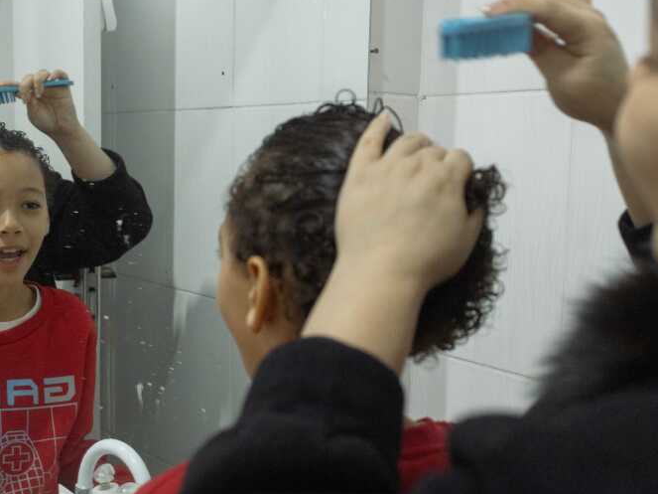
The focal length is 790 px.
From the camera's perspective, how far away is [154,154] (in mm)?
1107

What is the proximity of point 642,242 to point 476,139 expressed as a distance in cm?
46

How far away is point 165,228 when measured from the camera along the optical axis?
112 cm

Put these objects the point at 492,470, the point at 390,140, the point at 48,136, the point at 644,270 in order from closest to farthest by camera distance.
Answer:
the point at 492,470, the point at 644,270, the point at 390,140, the point at 48,136

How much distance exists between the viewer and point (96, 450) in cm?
104

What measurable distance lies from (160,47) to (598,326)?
0.87 metres

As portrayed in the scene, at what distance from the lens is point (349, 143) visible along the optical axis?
0.62 meters

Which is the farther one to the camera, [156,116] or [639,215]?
[156,116]

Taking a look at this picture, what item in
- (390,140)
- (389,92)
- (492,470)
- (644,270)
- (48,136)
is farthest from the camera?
(389,92)

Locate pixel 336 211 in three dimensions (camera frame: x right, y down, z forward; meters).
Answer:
(0.01, -0.02, 0.55)

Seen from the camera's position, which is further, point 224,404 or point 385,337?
point 224,404

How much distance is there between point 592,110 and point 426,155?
0.18 meters

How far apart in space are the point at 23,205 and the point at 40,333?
0.17 meters

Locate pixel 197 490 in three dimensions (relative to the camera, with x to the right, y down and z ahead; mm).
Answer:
(-66, 123, 399)

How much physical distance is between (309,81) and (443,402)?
52cm

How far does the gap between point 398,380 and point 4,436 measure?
700 mm

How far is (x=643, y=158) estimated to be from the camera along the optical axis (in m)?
0.37

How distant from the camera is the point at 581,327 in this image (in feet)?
1.34

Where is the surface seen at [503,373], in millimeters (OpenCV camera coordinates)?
(240, 173, 1086)

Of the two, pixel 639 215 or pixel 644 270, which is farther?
pixel 639 215

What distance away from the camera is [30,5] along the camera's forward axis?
3.13 ft

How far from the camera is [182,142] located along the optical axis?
3.72ft

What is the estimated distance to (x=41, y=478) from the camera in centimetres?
101
